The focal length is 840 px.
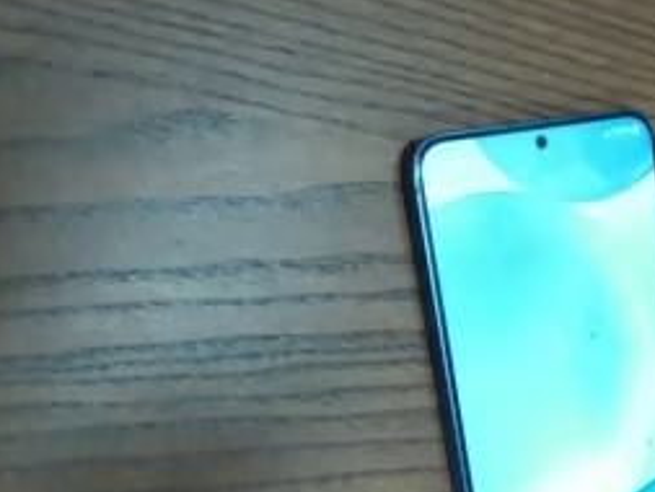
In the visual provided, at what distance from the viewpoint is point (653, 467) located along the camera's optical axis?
0.749ft

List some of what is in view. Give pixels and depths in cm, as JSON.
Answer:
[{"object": "phone", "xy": [563, 420], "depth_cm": 22.0}]

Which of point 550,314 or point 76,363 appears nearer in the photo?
point 76,363

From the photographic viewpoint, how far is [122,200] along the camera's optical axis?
7.69 inches

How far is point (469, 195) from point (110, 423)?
4.07 inches

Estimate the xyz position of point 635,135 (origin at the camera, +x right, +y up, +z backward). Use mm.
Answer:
(85, 30, -230)

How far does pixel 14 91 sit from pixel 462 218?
0.354 ft

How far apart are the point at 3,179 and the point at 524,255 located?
12.6 centimetres

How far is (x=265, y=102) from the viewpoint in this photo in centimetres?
20.8

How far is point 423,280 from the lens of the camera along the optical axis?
0.708 ft

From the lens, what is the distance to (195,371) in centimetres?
19.8

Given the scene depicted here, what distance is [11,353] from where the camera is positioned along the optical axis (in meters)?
0.186

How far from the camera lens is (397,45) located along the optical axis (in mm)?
220

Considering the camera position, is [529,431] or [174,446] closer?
[174,446]

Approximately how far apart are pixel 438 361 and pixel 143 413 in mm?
74

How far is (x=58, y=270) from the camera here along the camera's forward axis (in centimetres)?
19.0

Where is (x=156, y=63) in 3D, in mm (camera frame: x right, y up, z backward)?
(-39, 41, -200)
